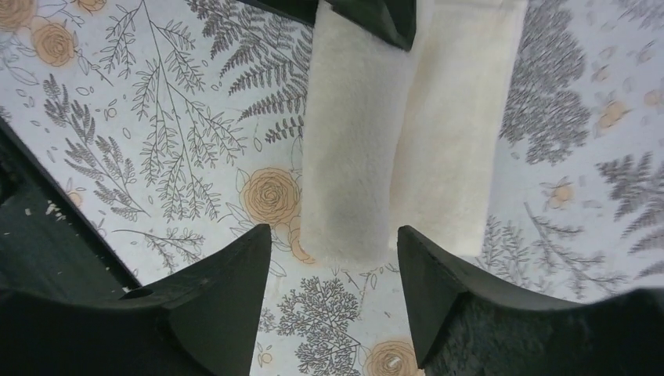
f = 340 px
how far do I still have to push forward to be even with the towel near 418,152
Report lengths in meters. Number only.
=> 0.074
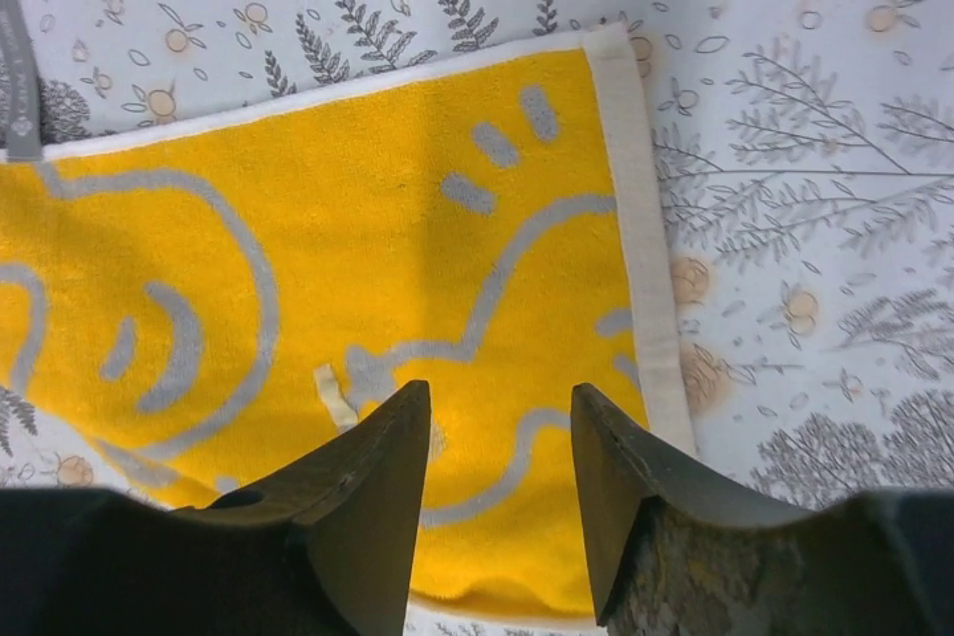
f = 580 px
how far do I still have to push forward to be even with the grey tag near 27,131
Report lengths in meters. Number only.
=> 0.119
